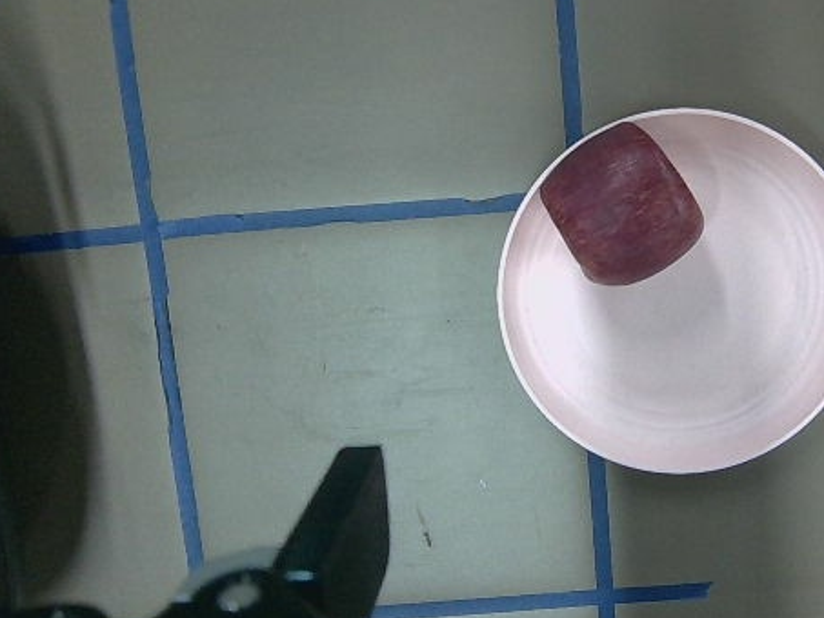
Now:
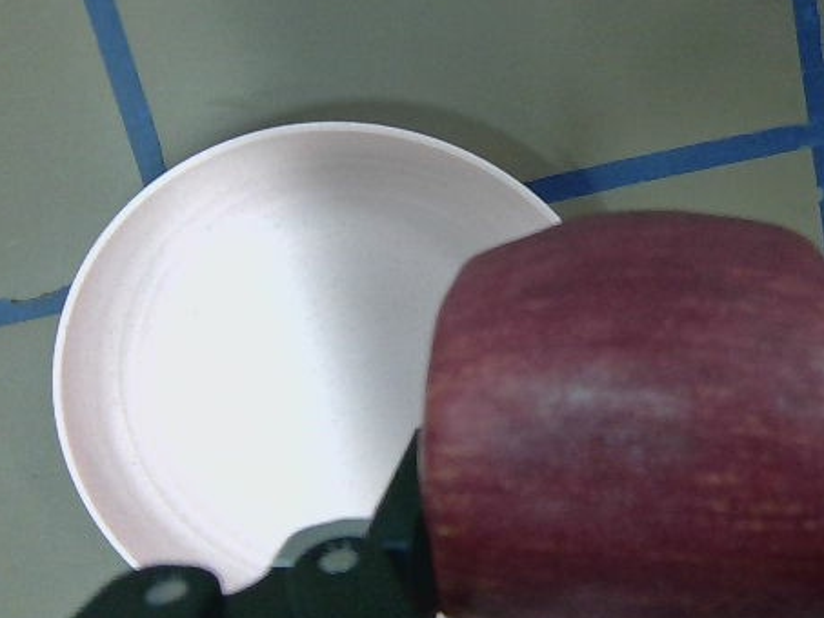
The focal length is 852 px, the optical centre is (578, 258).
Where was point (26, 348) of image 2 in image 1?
[465, 233]
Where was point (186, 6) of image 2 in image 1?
[616, 30]
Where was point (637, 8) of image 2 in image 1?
out of view
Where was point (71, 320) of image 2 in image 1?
[521, 216]
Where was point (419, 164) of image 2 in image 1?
[750, 146]
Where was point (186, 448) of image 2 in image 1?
[555, 315]
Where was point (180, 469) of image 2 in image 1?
[549, 329]
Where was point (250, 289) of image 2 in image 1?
hidden
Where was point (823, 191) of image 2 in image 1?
out of view
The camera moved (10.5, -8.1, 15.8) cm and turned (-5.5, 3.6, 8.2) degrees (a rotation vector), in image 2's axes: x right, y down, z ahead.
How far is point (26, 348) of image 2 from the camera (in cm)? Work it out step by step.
Match in image 1: (465, 233)
Lens distortion: small
Corrected for the turn = (465, 233) rotated by (5.5, -3.6, -8.2) degrees = (401, 171)
Shift in x = 401 - 26 = 375 px
Pixels from centre = 401 - 578 = -177 px
Depth = (focal length * move right - pixels from centre * move ahead) / shift = (852 * 10.5 - (-177) * 15.8) / 375 = (8946 - (-2796.6)) / 375 = 11742.6 / 375 = 31.3 cm
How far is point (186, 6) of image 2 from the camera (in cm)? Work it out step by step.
Match in image 1: (616, 30)
Lens distortion: small
Corrected for the turn = (616, 30) rotated by (5.5, -3.6, -8.2) degrees = (523, -59)
Shift in x = 523 - 186 = 337 px
Pixels from centre = 523 - 578 = -55 px
Depth = (focal length * move right - pixels from centre * move ahead) / shift = (852 * 10.5 - (-55) * 15.8) / 337 = (8946 - (-869)) / 337 = 9815 / 337 = 29.1 cm
